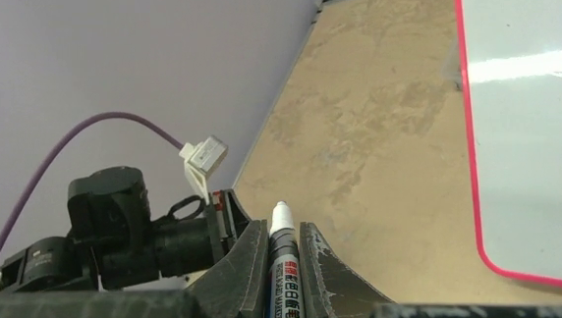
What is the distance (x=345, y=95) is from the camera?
70.6 cm

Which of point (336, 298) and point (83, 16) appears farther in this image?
point (83, 16)

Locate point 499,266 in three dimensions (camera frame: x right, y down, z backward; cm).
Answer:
(19.1, 9.4, -36.6)

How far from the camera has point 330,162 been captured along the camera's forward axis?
65.2 cm

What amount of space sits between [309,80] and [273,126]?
111 millimetres

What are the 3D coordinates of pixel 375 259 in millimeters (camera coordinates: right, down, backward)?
(113, 120, -506)

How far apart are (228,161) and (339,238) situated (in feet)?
1.26

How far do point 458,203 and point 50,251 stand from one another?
0.42m

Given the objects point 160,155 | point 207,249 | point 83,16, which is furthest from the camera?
point 160,155

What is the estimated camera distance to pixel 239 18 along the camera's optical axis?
87.9 centimetres

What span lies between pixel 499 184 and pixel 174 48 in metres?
0.64

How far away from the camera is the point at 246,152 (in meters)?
0.91

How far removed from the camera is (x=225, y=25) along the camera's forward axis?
0.86 metres

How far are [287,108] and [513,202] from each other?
0.52m

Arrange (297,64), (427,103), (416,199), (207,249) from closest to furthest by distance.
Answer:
(207,249) < (416,199) < (427,103) < (297,64)

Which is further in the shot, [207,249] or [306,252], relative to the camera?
[207,249]

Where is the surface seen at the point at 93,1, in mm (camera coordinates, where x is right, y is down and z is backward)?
(-315, -266, -723)

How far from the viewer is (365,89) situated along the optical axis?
67.4cm

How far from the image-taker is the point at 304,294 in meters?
0.10

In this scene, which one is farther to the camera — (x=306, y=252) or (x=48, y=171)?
(x=48, y=171)

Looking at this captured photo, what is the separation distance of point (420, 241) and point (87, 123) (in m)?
0.57

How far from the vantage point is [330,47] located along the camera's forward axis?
32.03 inches

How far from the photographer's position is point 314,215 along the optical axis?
62.3 centimetres
